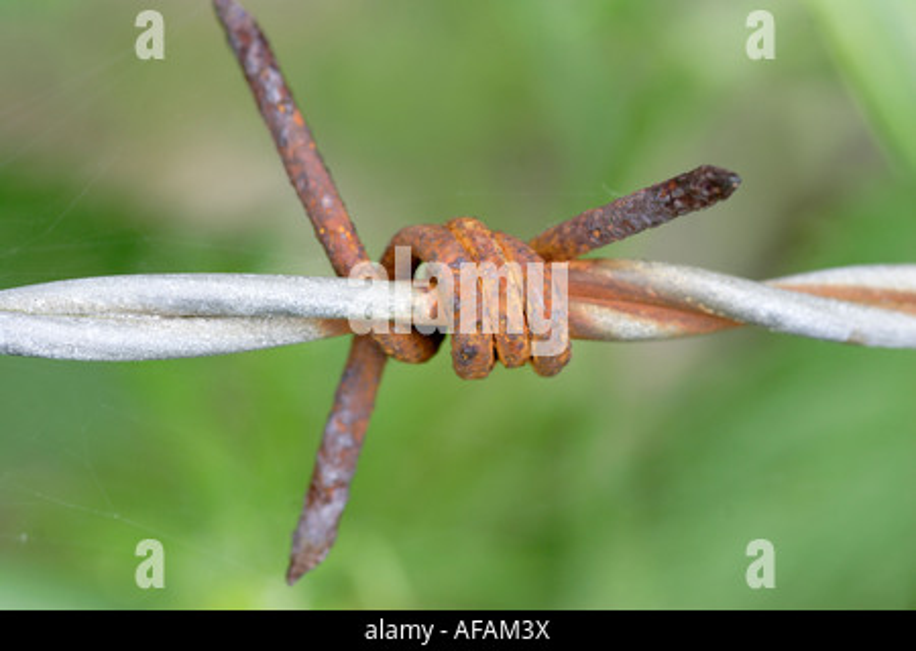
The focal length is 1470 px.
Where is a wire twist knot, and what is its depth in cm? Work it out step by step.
Location: (489, 300)
Opposite edges: (393, 237), (568, 361)
Span in the image = √((568 - 393)² + (361 - 237)²) = 214 px
Actual span ≈ 1.4 cm
Depth = focal length × actual span / span in the image = 1470 × 1.4 / 214 = 9.6 cm
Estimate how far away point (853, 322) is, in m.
0.106
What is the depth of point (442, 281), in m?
0.096
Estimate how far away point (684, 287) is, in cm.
10.3
